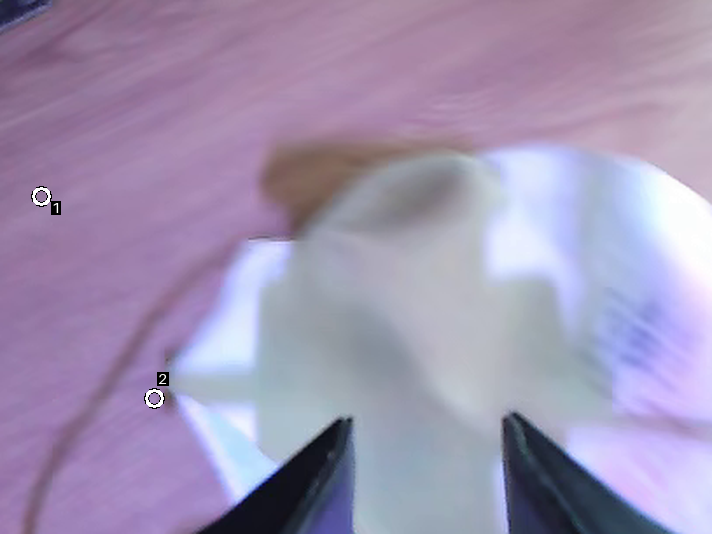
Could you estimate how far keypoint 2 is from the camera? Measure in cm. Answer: Keypoint 2 appears at a camera distance of 33.4 cm.
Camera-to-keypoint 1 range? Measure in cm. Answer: The distance from the camera to keypoint 1 is 35.9 cm.
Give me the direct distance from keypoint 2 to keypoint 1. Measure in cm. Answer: Taking depth into account, keypoint 2 and keypoint 1 are 10.4 cm apart.
